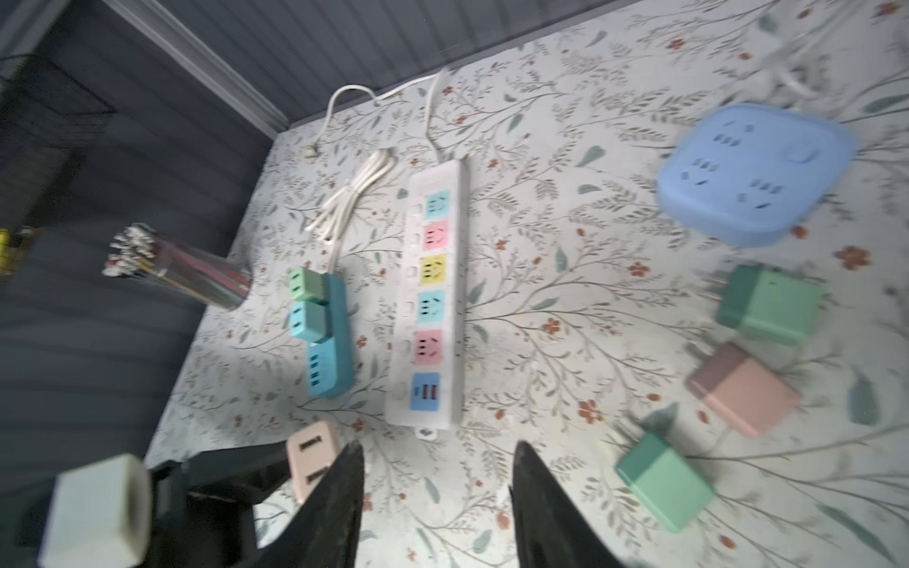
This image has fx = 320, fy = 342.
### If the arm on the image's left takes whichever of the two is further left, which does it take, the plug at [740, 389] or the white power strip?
the white power strip

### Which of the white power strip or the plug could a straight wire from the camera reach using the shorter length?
the plug

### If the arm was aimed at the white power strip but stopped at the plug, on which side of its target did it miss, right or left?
right

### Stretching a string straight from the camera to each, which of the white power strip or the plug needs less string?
the plug

